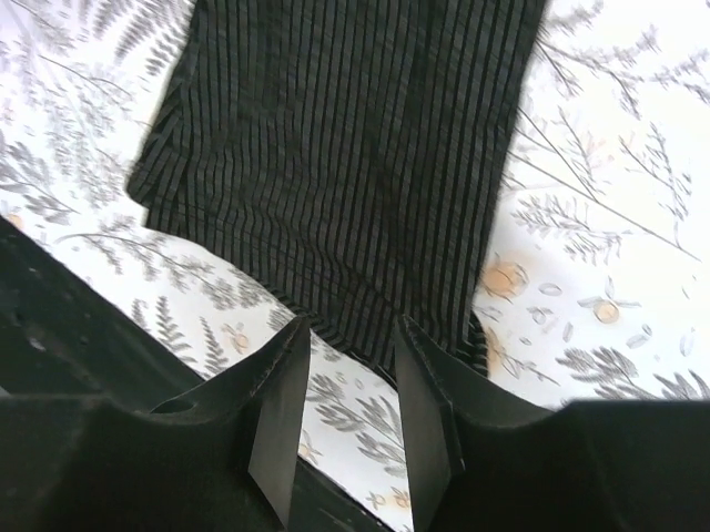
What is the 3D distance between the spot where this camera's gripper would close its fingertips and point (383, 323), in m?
0.071

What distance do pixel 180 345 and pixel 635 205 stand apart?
9.85 inches

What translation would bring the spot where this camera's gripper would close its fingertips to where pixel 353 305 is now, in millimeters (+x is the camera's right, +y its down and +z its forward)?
(0, -2, 71)

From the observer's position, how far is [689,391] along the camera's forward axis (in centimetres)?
19.2

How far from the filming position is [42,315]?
292mm

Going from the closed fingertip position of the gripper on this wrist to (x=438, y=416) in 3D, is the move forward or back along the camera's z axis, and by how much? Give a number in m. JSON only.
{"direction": "back", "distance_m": 0.080}

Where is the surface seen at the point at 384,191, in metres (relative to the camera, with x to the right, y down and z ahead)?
(0.013, -0.037, 0.203)

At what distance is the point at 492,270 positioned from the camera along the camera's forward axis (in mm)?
205

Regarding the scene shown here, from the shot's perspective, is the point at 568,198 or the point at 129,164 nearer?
the point at 568,198

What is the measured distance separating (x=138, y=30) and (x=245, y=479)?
0.250 metres

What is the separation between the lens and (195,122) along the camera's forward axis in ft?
0.729

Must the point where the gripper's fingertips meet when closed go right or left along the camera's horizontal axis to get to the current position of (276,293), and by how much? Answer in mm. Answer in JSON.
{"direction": "left", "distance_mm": 41}

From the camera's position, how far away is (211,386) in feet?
0.283

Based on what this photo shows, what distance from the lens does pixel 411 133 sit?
194mm

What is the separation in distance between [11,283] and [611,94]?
370mm

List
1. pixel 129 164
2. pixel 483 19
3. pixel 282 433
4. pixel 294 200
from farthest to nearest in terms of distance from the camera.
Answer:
pixel 129 164, pixel 294 200, pixel 483 19, pixel 282 433

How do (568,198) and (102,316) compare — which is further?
(102,316)

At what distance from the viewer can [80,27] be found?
239mm

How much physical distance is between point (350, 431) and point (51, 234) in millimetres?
224

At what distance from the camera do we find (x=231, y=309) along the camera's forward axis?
24.9cm

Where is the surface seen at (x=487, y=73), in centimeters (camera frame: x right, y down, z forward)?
(5.6, -8.4, 18.4)

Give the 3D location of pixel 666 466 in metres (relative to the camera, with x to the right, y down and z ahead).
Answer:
(0.022, 0.014, 0.031)

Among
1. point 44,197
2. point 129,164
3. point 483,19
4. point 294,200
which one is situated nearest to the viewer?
point 483,19

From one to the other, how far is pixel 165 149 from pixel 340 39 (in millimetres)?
108

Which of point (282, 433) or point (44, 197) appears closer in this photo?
point (282, 433)

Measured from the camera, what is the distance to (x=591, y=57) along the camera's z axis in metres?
0.177

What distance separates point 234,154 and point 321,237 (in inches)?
2.42
